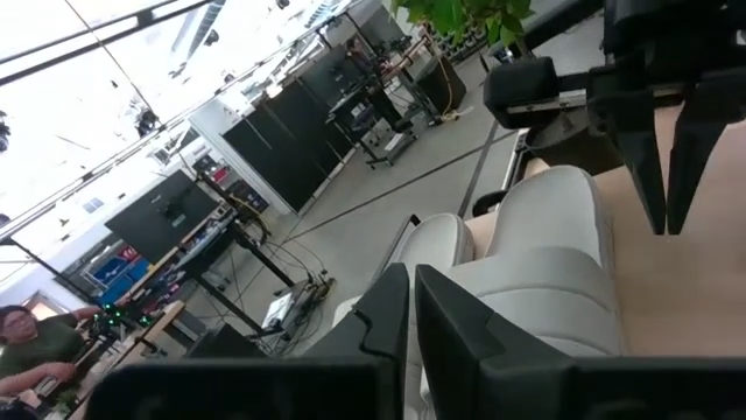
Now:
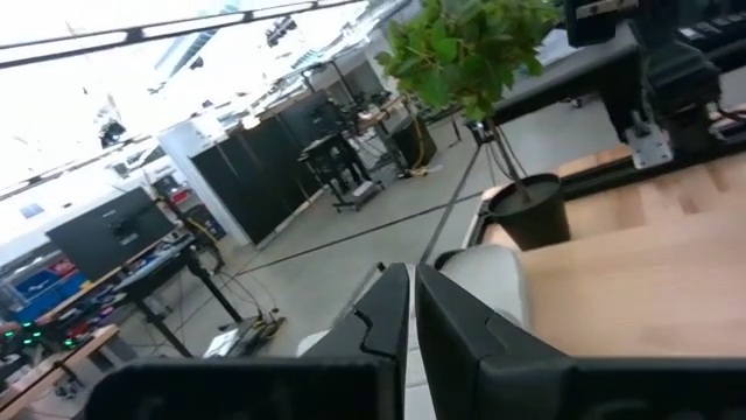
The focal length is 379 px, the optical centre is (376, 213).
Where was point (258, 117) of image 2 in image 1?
[280, 84]
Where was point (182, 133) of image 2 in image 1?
[210, 112]
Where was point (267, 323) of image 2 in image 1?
[318, 285]
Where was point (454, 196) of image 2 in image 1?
[489, 137]
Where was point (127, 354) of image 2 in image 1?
[197, 325]
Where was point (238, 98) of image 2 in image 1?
[258, 68]
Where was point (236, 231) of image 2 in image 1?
[276, 201]
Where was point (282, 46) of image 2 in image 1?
[293, 5]
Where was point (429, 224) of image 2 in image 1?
[466, 169]
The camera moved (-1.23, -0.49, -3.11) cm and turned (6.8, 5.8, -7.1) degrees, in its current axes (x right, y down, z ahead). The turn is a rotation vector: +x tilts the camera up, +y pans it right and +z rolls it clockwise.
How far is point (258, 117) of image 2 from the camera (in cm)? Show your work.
Match in image 1: (280, 84)
Lens distortion: small
Corrected for the turn = (280, 84) rotated by (-6.8, -5.8, 7.1) degrees = (256, 116)
Shift in x = 256 - 258 = -2 px, too small to triangulate
Depth by eye ~ 485.8 cm
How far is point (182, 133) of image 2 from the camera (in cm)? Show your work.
Match in image 1: (210, 112)
Lens distortion: small
Corrected for the turn = (210, 112) rotated by (-6.8, -5.8, 7.1) degrees = (179, 133)
Shift in x = 179 - 182 = -3 px, too small to triangulate
Depth by eye ~ 466.1 cm
